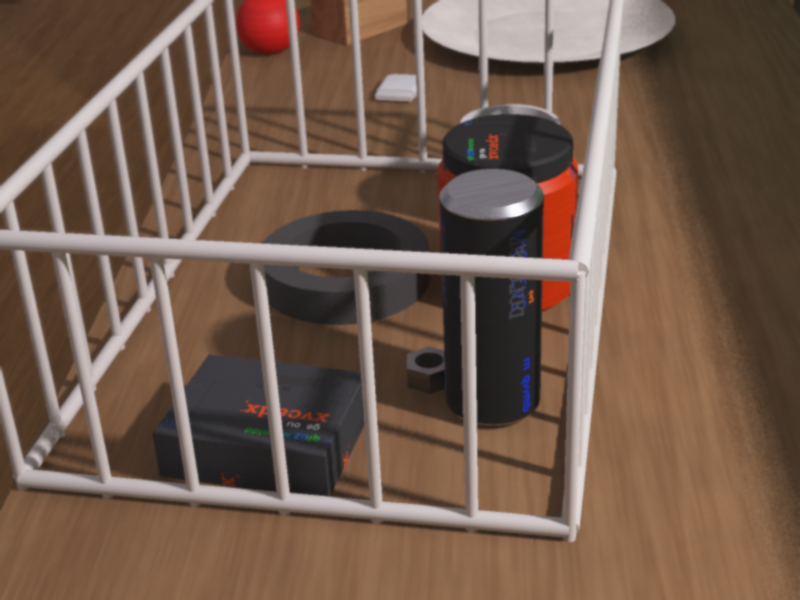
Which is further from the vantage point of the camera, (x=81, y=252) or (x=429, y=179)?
(x=429, y=179)

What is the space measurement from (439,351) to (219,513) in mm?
168

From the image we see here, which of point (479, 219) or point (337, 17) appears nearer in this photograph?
point (479, 219)

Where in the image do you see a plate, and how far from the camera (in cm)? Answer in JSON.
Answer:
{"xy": [527, 27], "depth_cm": 124.7}

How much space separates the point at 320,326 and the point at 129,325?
11.8 cm

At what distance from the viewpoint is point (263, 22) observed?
118.6cm

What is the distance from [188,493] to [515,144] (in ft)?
0.94

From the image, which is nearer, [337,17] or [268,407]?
[268,407]

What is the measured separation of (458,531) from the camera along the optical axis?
2.034 ft

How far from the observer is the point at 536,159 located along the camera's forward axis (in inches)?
29.07

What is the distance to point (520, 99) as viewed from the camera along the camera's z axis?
3.599ft

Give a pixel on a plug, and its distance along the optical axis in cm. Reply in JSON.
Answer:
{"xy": [397, 88], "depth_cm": 110.6}

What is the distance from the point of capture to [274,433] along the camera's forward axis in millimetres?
610

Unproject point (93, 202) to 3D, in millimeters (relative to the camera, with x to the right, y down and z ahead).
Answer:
(-175, -56, 724)

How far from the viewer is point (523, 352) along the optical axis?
667mm

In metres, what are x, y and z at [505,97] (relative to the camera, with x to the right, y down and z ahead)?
(0.092, -0.176, 1.102)

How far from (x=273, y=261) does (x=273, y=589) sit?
0.16 m

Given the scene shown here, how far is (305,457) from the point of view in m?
0.63

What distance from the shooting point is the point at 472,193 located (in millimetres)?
638
